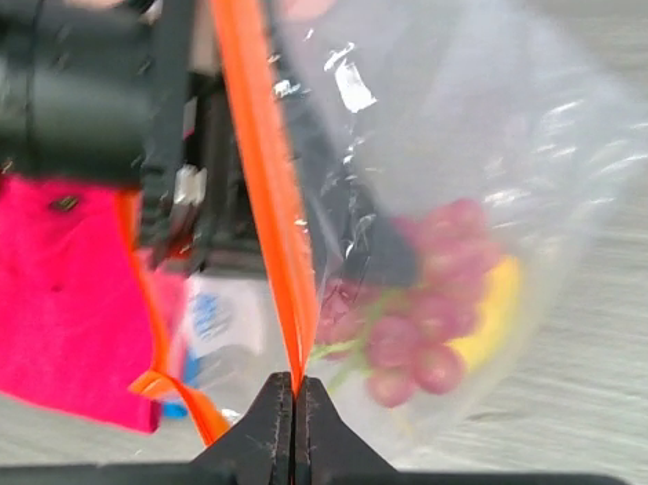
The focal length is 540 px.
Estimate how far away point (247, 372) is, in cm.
40.2
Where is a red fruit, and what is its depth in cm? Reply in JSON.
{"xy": [389, 385], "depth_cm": 37.0}
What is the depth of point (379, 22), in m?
0.401
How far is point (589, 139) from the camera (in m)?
0.362
